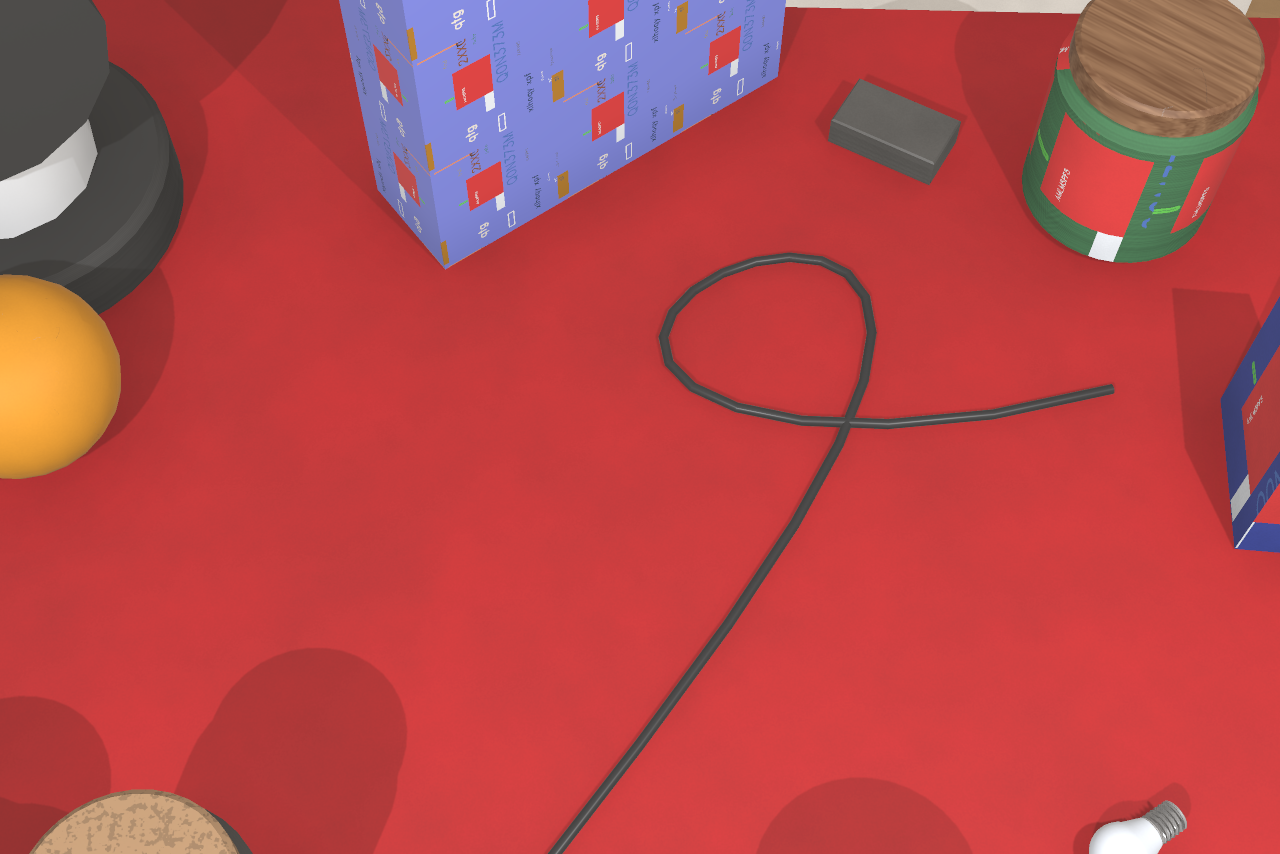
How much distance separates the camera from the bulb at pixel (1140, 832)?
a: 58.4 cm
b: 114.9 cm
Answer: a
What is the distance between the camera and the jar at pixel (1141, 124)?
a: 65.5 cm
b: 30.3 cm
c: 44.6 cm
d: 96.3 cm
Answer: a
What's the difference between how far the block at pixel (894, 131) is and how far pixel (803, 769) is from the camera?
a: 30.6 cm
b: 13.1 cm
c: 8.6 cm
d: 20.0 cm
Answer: b
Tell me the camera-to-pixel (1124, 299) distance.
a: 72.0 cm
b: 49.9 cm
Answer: a
